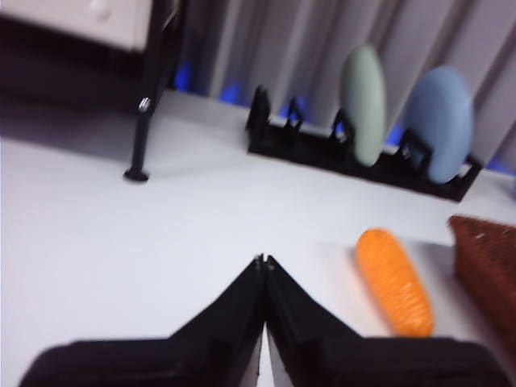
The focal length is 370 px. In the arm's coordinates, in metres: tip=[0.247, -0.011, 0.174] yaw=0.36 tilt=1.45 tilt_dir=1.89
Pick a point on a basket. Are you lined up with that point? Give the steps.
Basket: at (487, 266)
Spot straight below the gripper: below the image
Gap right in the image ≈ 0.268 m
Gap up in the image ≈ 0.199 m
Image right, in the arm's axes = (cos(yaw), sin(yaw)) = (cos(0.36), sin(0.36)) = (0.936, 0.352)
Image up, in the arm's axes = (-sin(yaw), cos(yaw)) = (-0.352, 0.936)
Move = gap right × image right + gap up × image up = 0.268 × (0.936, 0.352) + 0.199 × (-0.352, 0.936) = (0.181, 0.281) m
Goal = tip + move = (0.247, -0.011) + (0.181, 0.281) = (0.428, 0.270) m
Distance to move = √(0.181² + 0.281²) = 0.334 m
Lined up (within 0.02 m)? 0.334 ≥ 0.02, so no
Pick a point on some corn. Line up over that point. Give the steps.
Corn: at (395, 280)
Spot straight below the gripper: below the image
Gap right in the image ≈ 0.161 m
Gap up in the image ≈ 0.164 m
Image right, in the arm's axes = (cos(yaw), sin(yaw)) = (cos(0.36), sin(0.36)) = (0.936, 0.352)
Image up, in the arm's axes = (-sin(yaw), cos(yaw)) = (-0.352, 0.936)
Move = gap right × image right + gap up × image up = 0.161 × (0.936, 0.352) + 0.164 × (-0.352, 0.936) = (0.093, 0.210) m
Goal = tip + move = (0.247, -0.011) + (0.093, 0.210) = (0.340, 0.199) m
Distance to move = √(0.093² + 0.210²) = 0.230 m
Lined up before moving (within 0.02 m)? 0.230 ≥ 0.02, so no
